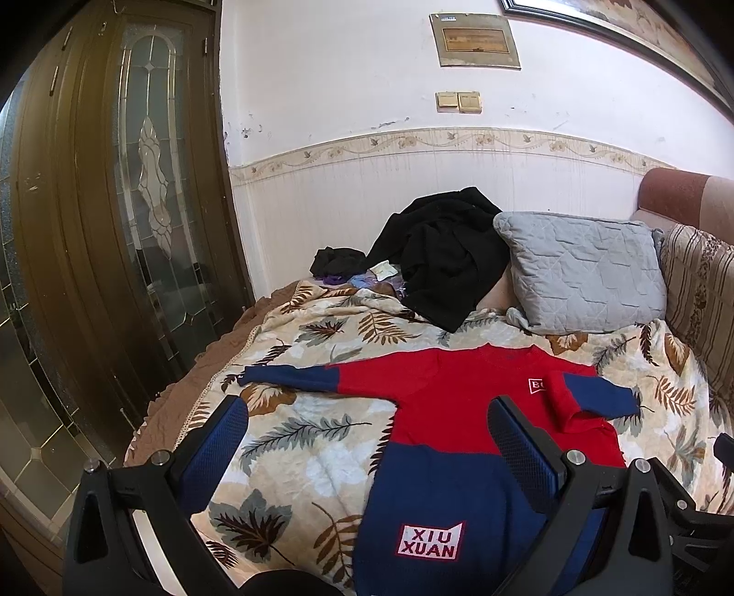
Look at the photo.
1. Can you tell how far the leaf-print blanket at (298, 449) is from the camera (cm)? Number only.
38.7
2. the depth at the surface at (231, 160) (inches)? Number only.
40.0
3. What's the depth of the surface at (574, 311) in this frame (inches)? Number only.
21.3
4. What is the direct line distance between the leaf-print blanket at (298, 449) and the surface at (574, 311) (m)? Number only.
0.657
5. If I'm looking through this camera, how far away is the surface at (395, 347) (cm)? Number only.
62.2
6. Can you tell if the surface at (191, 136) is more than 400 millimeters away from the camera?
Yes.
